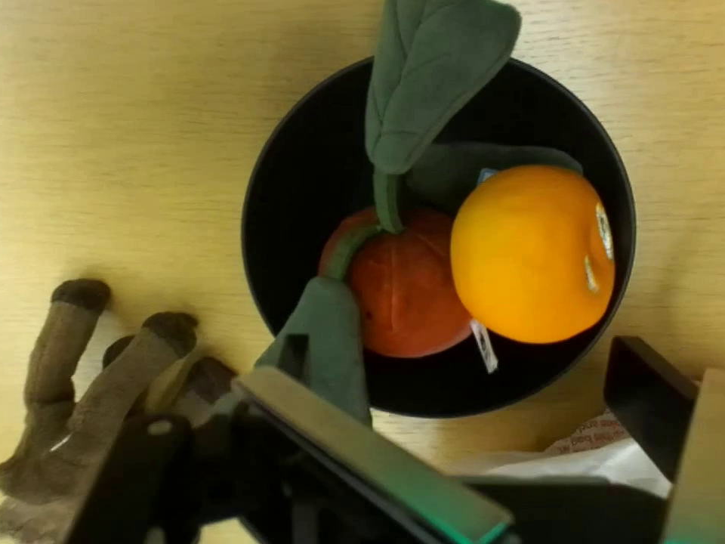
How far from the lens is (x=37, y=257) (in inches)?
13.87

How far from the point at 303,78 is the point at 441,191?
0.097m

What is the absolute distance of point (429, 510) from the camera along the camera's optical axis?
7.7cm

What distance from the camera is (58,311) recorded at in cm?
32.0

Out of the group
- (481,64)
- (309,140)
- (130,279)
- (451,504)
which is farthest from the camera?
(130,279)

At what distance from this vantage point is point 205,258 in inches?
13.31

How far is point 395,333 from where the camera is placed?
9.94 inches

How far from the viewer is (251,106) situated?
30.0 cm

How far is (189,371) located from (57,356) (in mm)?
77

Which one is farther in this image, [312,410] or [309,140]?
[309,140]

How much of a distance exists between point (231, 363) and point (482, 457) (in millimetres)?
176

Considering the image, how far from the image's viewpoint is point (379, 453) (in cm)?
9.0

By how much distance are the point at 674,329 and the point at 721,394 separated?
0.222 metres

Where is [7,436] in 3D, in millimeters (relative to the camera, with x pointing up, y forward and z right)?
(-124, 415, -268)

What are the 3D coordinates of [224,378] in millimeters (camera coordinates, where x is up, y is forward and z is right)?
(-69, 358, -89)

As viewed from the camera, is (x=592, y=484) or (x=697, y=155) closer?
(x=592, y=484)

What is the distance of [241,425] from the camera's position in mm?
107

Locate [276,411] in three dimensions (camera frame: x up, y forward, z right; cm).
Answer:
(-2.7, 10.9, -1.7)

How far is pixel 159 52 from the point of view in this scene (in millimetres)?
295

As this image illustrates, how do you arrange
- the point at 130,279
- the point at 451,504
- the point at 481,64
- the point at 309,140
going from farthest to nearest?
the point at 130,279, the point at 309,140, the point at 481,64, the point at 451,504

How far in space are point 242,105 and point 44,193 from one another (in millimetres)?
139

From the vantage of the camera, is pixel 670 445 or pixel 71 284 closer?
pixel 670 445

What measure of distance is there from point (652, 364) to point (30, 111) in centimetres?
33.7
